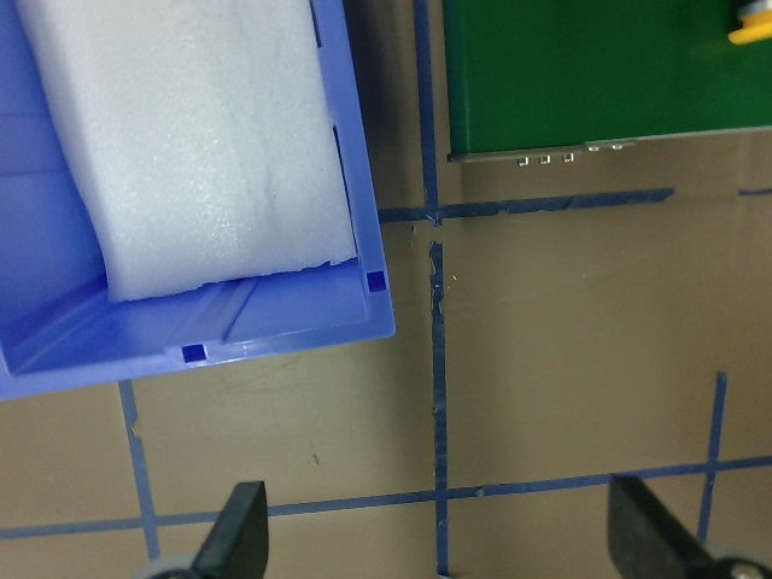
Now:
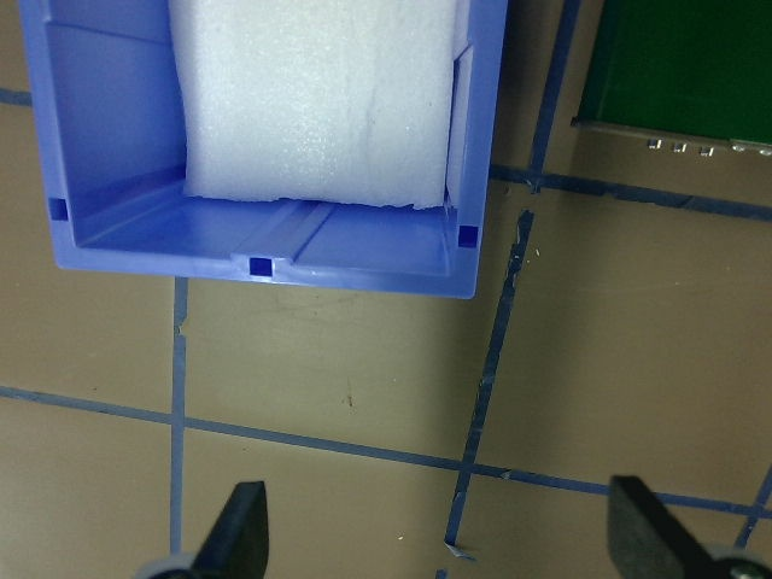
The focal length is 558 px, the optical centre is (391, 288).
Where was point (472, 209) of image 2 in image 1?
[372, 255]
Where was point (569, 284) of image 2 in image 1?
[489, 299]
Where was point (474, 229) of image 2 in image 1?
[380, 273]
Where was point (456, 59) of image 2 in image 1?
[334, 126]
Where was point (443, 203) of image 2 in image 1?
[356, 254]
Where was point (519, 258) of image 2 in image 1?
[439, 287]
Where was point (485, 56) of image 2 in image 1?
[350, 125]
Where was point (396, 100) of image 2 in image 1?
[290, 173]
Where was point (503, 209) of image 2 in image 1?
[413, 246]
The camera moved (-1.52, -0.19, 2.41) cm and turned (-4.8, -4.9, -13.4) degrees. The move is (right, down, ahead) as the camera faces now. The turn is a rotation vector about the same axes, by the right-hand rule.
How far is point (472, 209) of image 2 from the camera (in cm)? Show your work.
Match in image 1: (372, 255)
Lens distortion: small
With the camera's turn undone = (372, 255) rotated by (4.8, 4.9, 13.4) degrees = (433, 210)
Parallax in x = 433 - 472 = -39 px
Pixels from centre = 433 - 391 = 42 px
Depth = (focal length · move right - pixels from centre · move ahead) / parallax = (558 · (-1.52) - 42 · 2.41) / (-39) = (-848.16 - 101.22) / (-39) = -949.38 / (-39) = 24.3 cm
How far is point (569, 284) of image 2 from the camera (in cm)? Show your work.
Match in image 1: (489, 299)
Lens distortion: small
With the camera's turn undone = (489, 299) rotated by (4.8, 4.9, 13.4) degrees = (539, 281)
Parallax in x = 539 - 569 = -30 px
Pixels from centre = 539 - 391 = 148 px
Depth = (focal length · move right - pixels from centre · move ahead) / parallax = (558 · (-1.52) - 148 · 2.41) / (-30) = (-848.16 - 356.68) / (-30) = -1204.84 / (-30) = 40.2 cm
